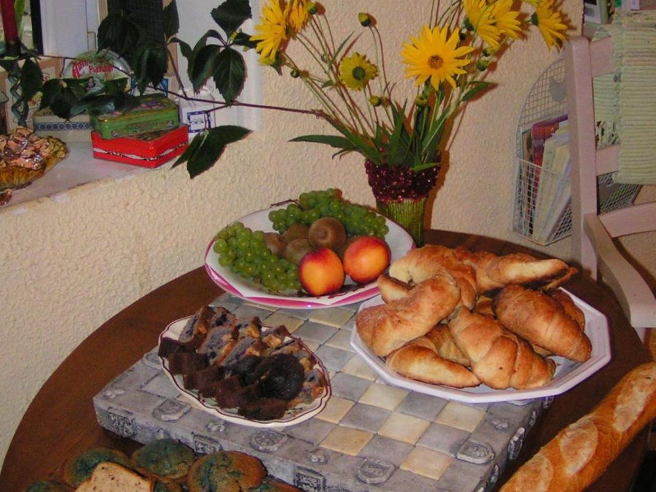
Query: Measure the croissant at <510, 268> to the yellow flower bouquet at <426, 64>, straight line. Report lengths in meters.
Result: 0.31
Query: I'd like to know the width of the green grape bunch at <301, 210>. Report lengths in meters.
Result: 0.11
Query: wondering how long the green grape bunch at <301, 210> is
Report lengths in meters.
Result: 0.21
